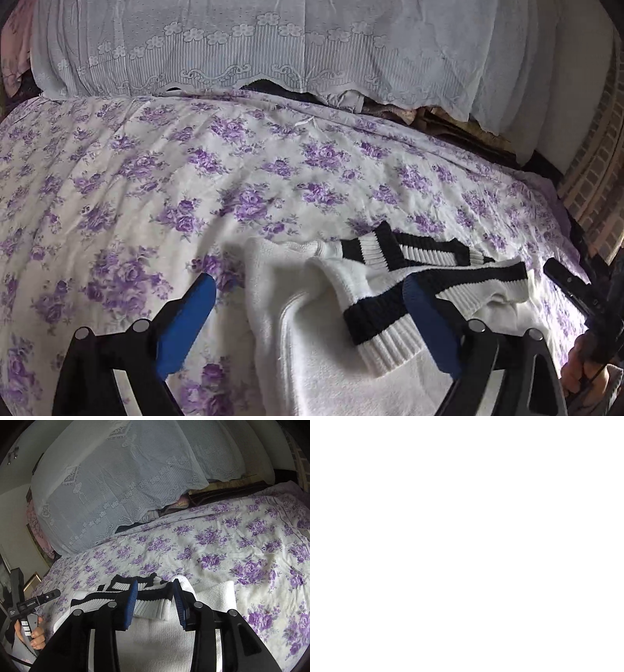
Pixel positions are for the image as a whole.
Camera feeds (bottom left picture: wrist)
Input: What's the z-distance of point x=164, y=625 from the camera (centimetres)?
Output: 13.5 centimetres
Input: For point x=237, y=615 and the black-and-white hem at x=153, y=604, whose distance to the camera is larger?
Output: The black-and-white hem at x=153, y=604
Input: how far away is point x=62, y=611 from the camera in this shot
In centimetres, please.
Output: 27.6 centimetres
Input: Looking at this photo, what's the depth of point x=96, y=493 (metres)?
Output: 0.604 metres
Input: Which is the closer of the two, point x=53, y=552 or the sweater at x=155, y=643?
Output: The sweater at x=155, y=643
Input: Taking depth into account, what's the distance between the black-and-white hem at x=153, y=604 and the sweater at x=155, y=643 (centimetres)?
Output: 5.6 centimetres
